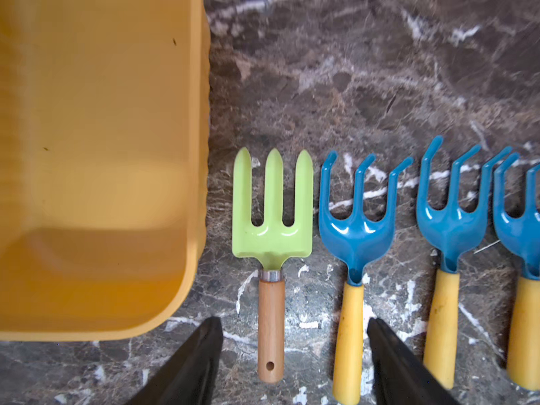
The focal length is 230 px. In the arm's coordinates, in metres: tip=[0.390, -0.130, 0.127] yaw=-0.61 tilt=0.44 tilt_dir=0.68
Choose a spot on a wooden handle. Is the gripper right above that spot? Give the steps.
Wooden handle: pixel (271, 324)
Spot straight below the gripper: (280, 258)
Gap right in the picture ≈ -0.009 m
Gap up in the picture ≈ -0.047 m
Picture right, in the arm's axes = (cos(yaw), sin(yaw)) = (cos(-0.61), sin(-0.61)) = (0.820, -0.573)
Picture up, in the arm's axes = (-sin(yaw), cos(yaw)) = (0.573, 0.820)
Move = gap right × picture right + gap up × picture up = -0.009 × (0.820, -0.573) + (-0.047) × (0.573, 0.820) = (-0.034, -0.033) m
Target = tip + move = (0.390, -0.130) + (-0.034, -0.033) = (0.356, -0.163) m
Distance to move = √((-0.034)² + (-0.033)²) = 0.047 m
Lined up (within 0.02 m)? 0.047 ≥ 0.02, so no
